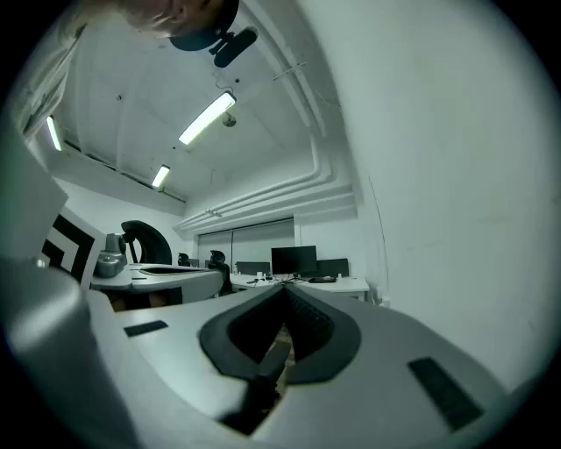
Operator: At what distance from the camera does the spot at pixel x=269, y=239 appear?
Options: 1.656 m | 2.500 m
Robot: 2.500 m
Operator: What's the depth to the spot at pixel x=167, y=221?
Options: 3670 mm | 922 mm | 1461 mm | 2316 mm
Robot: 3670 mm
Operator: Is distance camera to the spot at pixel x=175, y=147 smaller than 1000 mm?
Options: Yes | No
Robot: No
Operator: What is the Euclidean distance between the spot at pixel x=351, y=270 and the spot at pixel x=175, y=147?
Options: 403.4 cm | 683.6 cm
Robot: 403.4 cm
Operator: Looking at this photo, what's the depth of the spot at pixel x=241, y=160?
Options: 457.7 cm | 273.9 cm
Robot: 273.9 cm
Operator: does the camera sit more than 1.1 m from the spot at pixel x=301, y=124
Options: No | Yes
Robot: Yes
